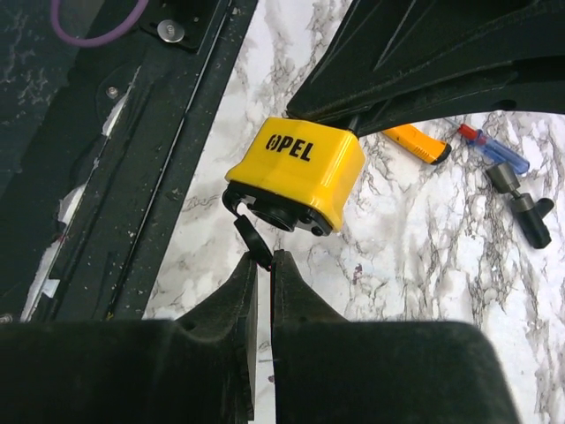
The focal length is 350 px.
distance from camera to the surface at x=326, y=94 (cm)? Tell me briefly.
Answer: The surface at x=326, y=94 sits 13.7cm from the camera.
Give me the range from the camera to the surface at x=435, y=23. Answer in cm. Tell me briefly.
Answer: In camera coordinates, the surface at x=435, y=23 has a depth of 12.4cm.
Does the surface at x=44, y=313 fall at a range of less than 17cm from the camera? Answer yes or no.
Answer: no
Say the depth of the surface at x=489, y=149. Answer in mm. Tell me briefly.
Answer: Looking through the camera, the surface at x=489, y=149 is about 482mm away.
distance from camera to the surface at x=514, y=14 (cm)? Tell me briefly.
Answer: In camera coordinates, the surface at x=514, y=14 has a depth of 10.3cm.
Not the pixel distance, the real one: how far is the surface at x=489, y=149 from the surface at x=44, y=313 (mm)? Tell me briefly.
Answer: A string stretched from the surface at x=489, y=149 to the surface at x=44, y=313 would measure 562mm.
